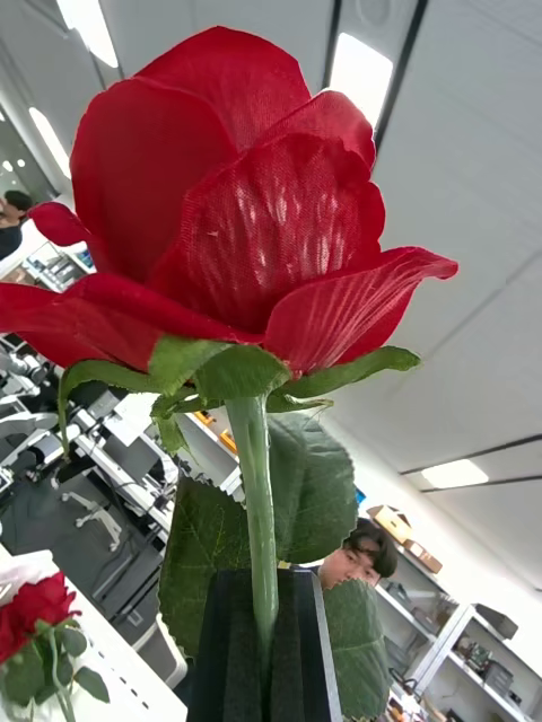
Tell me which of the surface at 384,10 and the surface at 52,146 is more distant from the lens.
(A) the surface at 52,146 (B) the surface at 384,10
A
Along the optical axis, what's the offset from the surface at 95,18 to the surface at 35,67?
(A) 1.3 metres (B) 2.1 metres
A
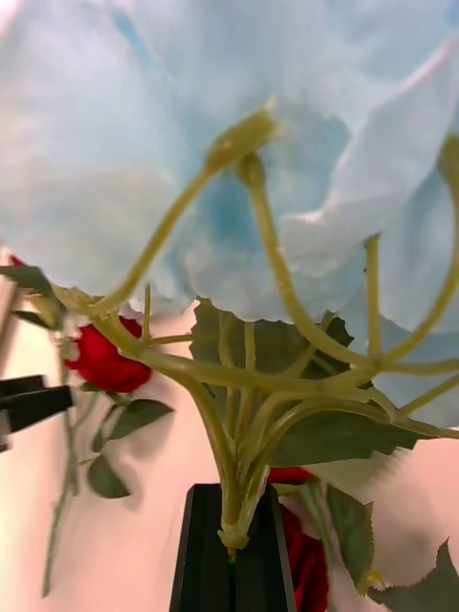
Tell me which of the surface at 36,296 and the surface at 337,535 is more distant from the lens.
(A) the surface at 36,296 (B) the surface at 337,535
A
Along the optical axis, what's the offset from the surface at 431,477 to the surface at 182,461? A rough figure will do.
0.1 metres
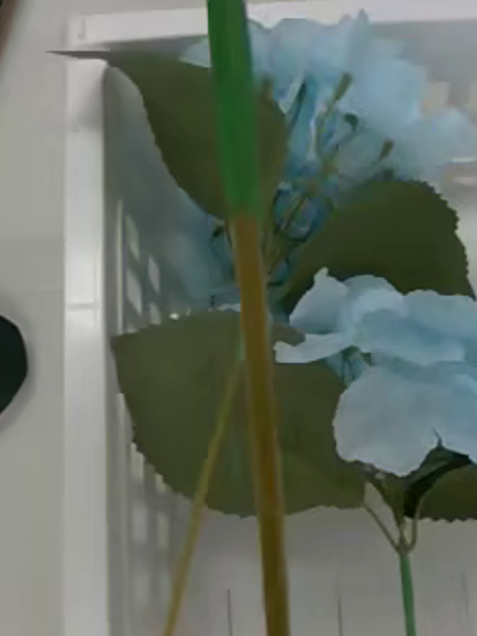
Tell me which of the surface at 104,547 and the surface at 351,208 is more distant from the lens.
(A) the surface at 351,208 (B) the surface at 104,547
A
